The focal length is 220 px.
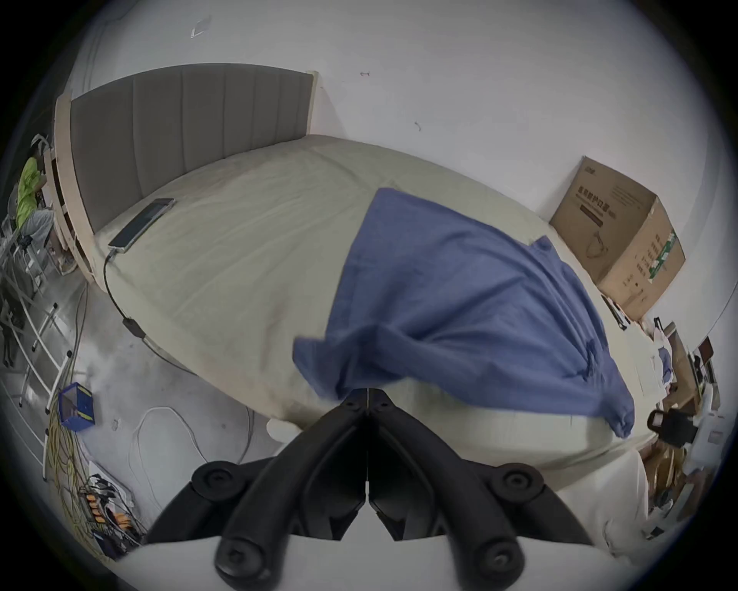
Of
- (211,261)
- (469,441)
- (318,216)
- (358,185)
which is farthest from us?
(358,185)

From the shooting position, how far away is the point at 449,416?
0.172m

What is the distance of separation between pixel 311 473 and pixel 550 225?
1.400 meters

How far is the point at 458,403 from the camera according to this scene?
18.1 cm

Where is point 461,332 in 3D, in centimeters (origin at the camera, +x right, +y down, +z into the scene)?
(9.6, 3.8, 21.4)

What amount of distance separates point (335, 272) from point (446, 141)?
1.083 m

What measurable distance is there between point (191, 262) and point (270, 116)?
0.813 metres

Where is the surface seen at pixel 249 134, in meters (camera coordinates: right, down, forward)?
(-0.444, -0.599, 0.583)

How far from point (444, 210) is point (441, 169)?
613 mm

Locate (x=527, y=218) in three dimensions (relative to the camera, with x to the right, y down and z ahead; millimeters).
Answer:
(698, -345, 761)

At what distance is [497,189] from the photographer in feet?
3.212

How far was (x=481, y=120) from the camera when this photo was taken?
758 mm

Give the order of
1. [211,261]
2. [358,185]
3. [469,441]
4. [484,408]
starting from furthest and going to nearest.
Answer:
1. [358,185]
2. [211,261]
3. [484,408]
4. [469,441]

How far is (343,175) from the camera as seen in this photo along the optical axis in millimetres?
505

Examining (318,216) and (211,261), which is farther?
(318,216)

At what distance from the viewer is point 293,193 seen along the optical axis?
386 millimetres

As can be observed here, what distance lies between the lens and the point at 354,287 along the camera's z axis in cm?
25.0

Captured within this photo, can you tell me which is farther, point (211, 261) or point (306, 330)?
point (211, 261)

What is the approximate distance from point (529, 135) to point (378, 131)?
31.84 inches

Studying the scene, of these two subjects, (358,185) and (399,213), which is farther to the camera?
(358,185)

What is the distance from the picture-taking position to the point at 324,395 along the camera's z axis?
0.533ft

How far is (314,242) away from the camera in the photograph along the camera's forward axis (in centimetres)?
29.1

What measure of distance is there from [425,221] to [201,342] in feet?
1.315
